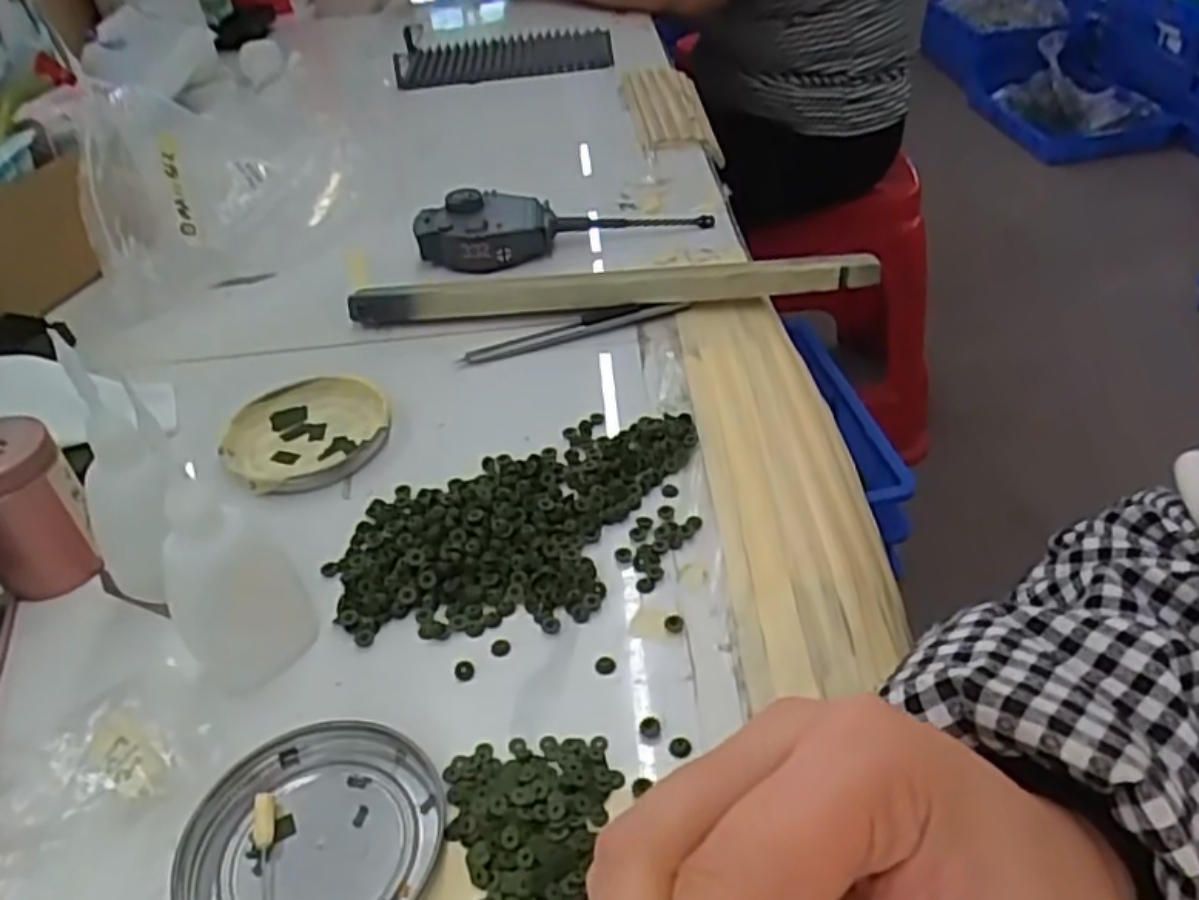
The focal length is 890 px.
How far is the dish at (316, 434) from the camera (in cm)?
43.8
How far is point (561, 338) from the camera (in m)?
0.49
